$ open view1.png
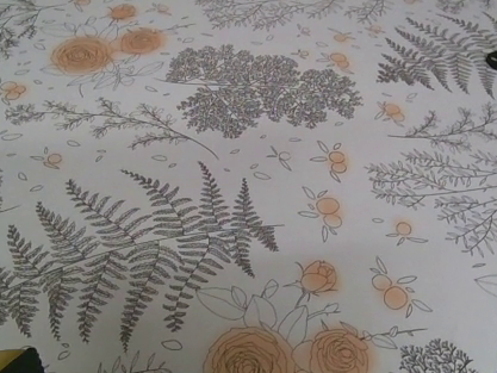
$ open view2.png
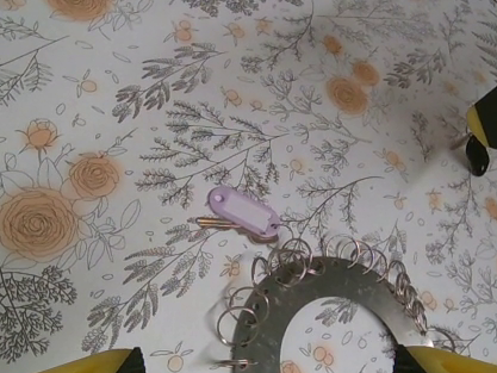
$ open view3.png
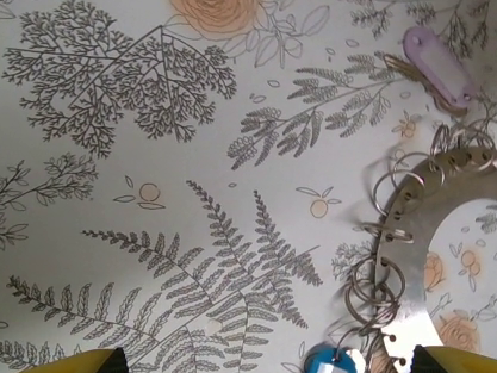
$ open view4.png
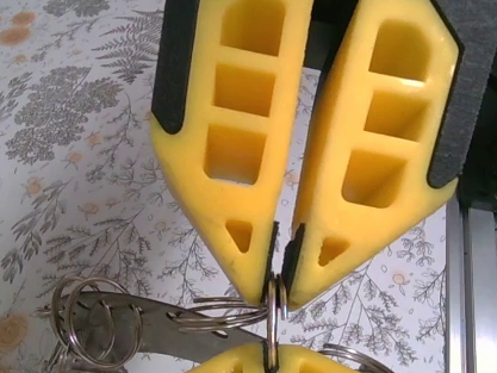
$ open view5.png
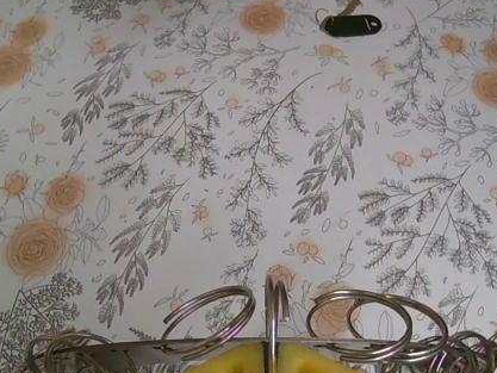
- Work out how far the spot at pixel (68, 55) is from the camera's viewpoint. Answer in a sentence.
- The spot at pixel (68, 55) appears at a camera distance of 394 mm.
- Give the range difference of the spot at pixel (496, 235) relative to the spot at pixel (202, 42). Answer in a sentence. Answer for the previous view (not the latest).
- The depth offset of the spot at pixel (496, 235) relative to the spot at pixel (202, 42) is 307 mm.
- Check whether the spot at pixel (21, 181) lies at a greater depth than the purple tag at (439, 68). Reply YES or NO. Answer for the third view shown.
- NO
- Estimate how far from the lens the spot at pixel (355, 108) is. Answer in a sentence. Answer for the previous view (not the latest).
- From the look of it, the spot at pixel (355, 108) is 85 mm from the camera.
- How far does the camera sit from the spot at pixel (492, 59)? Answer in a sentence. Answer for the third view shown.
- Looking through the camera, the spot at pixel (492, 59) is about 252 mm away.
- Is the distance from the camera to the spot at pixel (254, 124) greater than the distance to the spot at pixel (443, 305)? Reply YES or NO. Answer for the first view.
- YES
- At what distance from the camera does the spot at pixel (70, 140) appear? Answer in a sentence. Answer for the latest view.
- The estimated depth of the spot at pixel (70, 140) from the camera is 350 mm.
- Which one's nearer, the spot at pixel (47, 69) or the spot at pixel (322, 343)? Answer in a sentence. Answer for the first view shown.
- Of the spot at pixel (47, 69) and the spot at pixel (322, 343), the shallower in depth is the spot at pixel (322, 343).
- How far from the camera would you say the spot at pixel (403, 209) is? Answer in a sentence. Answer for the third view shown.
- From the lens, the spot at pixel (403, 209) is about 215 mm away.
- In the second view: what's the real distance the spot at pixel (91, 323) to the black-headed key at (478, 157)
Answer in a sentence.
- As the crow flies, the spot at pixel (91, 323) to the black-headed key at (478, 157) is 341 mm.
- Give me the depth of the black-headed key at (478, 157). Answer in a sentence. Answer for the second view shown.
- The black-headed key at (478, 157) lies at roughly 402 mm from the camera.
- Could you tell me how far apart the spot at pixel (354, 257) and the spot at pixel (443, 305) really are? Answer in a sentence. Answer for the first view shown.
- The Euclidean distance from the spot at pixel (354, 257) to the spot at pixel (443, 305) measures 49 mm.
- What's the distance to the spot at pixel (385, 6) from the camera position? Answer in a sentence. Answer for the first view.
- The camera sees the spot at pixel (385, 6) at a depth of 384 mm.
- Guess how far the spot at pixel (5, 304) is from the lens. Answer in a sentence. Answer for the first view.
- From the lens, the spot at pixel (5, 304) is about 214 mm away.
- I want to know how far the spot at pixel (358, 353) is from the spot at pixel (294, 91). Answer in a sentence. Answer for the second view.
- Going straight from the spot at pixel (358, 353) to the spot at pixel (294, 91) covers 202 mm.
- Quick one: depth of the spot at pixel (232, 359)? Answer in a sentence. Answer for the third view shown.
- The camera is separated from the spot at pixel (232, 359) by 182 mm.
